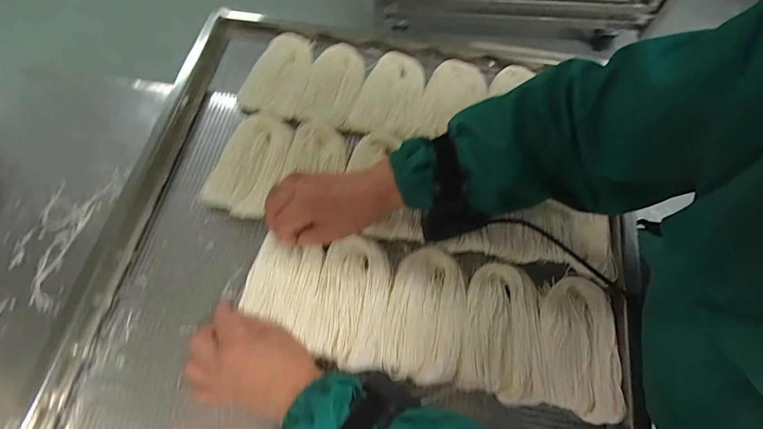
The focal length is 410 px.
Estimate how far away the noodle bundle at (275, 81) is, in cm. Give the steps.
Endpoints: (294, 33), (263, 111)
Actual size ≈ 11.9 cm
Apparent size = √((294 − 263)² + (111 − 33)²) = 84 px
Depth = focal length × actual size / apparent size = 410 × 11.9 / 84 = 58.1 cm
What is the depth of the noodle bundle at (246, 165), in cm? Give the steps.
Endpoints: (275, 116), (232, 215)
Actual size ≈ 13.6 cm
Apparent size = √((275 − 232)² + (215 − 116)²) = 108 px
Depth = focal length × actual size / apparent size = 410 × 13.6 / 108 = 51.6 cm
